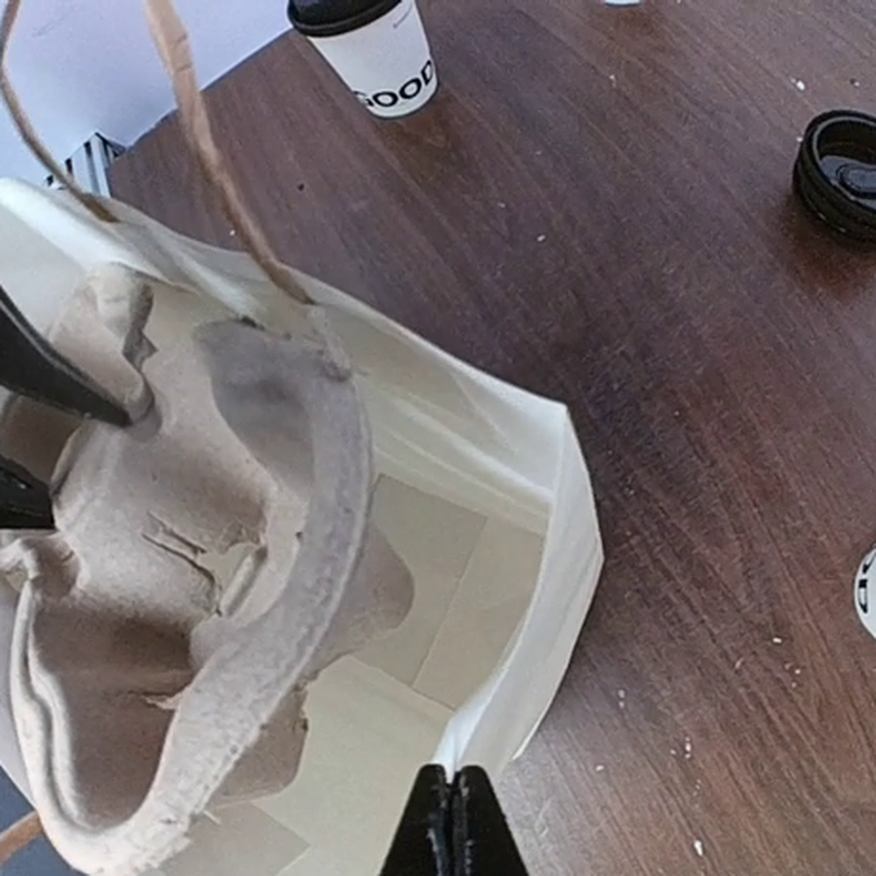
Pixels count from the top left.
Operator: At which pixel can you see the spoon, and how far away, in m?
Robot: I don't see a spoon.
Operator: In the gripper's camera frame: up or down to point at the loose black lid located at (863, 175)?
Robot: Up.
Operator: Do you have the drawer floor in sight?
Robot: No.
